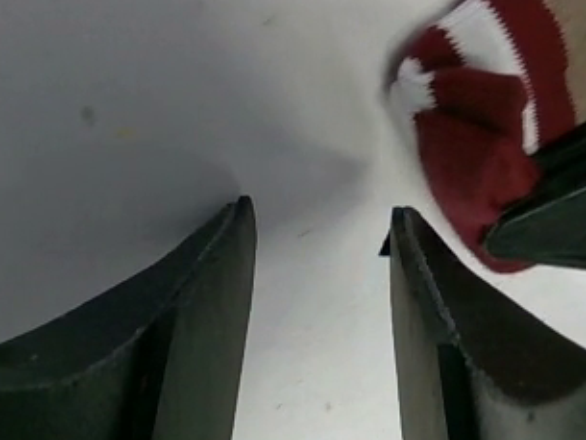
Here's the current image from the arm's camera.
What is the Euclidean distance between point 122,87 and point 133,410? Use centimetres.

6 centimeters

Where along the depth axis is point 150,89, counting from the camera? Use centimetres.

12 centimeters

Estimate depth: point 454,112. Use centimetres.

16 centimeters

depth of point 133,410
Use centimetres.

8 centimeters

